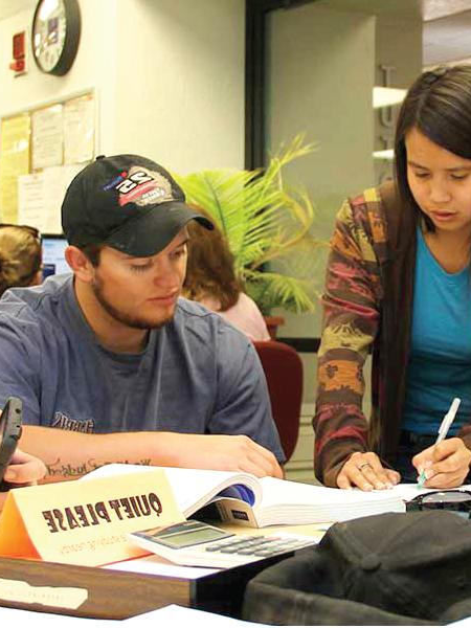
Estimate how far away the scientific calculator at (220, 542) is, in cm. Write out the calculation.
Edge pixels: (132, 533), (303, 548)
Physical span ≈ 15.8 cm
Apparent span = √((303 − 132)² + (548 − 533)²) = 172 px
Focal length ≈ 1110 px
Distance from the camera = focal length × physical span / apparent span = 1110 × 15.8 / 172 = 102.0 cm
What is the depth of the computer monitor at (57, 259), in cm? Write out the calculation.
Edge pixels: (46, 233), (46, 279)
Physical span ≈ 16.2 cm
Apparent span = 279 − 233 = 46 px
Distance from the camera = focal length × physical span / apparent span = 1110 × 16.2 / 46 = 390.9 cm
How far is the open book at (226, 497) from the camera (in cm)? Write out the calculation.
Edge pixels: (86, 475), (403, 511)
Physical span ≈ 39.3 cm
Apparent span = √((403 − 86)² + (511 − 475)²) = 319 px
Distance from the camera = focal length × physical span / apparent span = 1110 × 39.3 / 319 = 136.7 cm
